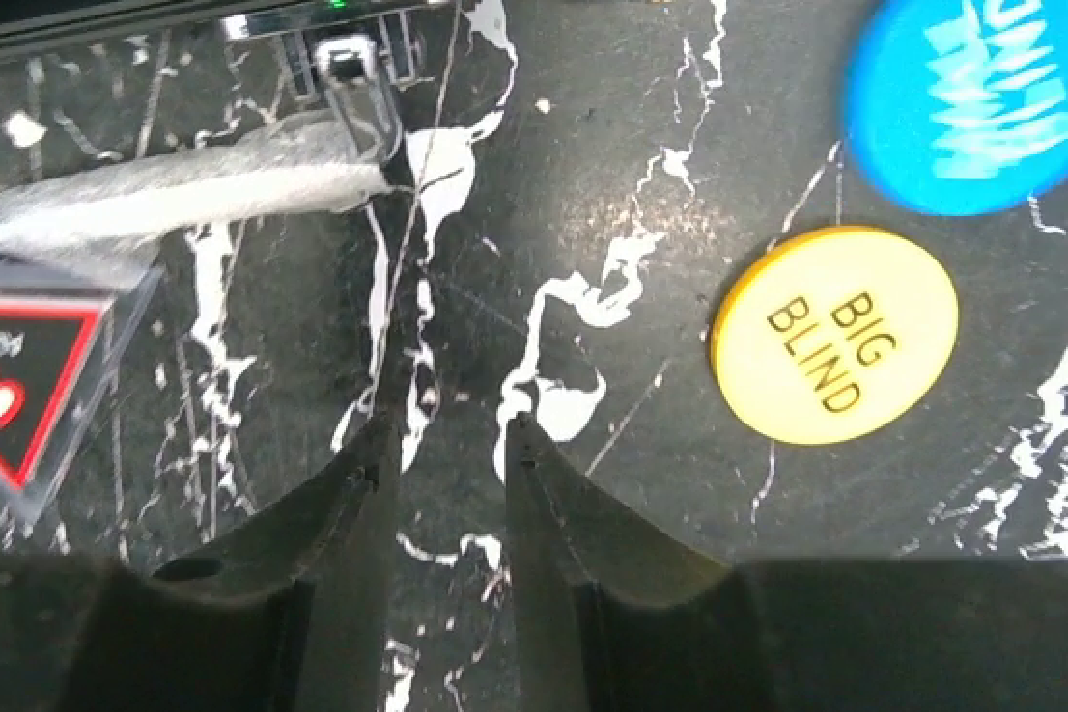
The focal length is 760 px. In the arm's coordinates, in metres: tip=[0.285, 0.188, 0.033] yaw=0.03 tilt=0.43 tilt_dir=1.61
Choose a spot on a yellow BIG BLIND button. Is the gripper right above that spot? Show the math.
Yellow BIG BLIND button: at (833, 334)
Where the gripper would land: (452, 379)
Gap right in the image ≈ 0.079 m
Gap up in the image ≈ 0.013 m
Image right, in the arm's axes = (cos(yaw), sin(yaw)) = (cos(0.03), sin(0.03)) = (1.000, 0.030)
Image up, in the arm's axes = (-sin(yaw), cos(yaw)) = (-0.030, 1.000)
Move = gap right × image right + gap up × image up = 0.079 × (1.000, 0.030) + 0.013 × (-0.030, 1.000) = (0.079, 0.015) m
Target = tip + move = (0.285, 0.188) + (0.079, 0.015) = (0.364, 0.203) m
Length of the move = √(0.079² + 0.015²) = 0.080 m
Lined up (within 0.02 m)? 0.080 ≥ 0.02, so no
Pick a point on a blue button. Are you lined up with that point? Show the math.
Blue button: at (956, 110)
Where the gripper would land: (452, 379)
Gap right in the image ≈ 0.091 m
Gap up in the image ≈ 0.059 m
Image right, in the arm's axes = (cos(yaw), sin(yaw)) = (cos(0.03), sin(0.03)) = (1.000, 0.030)
Image up, in the arm's axes = (-sin(yaw), cos(yaw)) = (-0.030, 1.000)
Move = gap right × image right + gap up × image up = 0.091 × (1.000, 0.030) + 0.059 × (-0.030, 1.000) = (0.089, 0.062) m
Target = tip + move = (0.285, 0.188) + (0.089, 0.062) = (0.374, 0.250) m
Length of the move = √(0.089² + 0.062²) = 0.108 m
Lined up (within 0.02 m)? 0.108 ≥ 0.02, so no
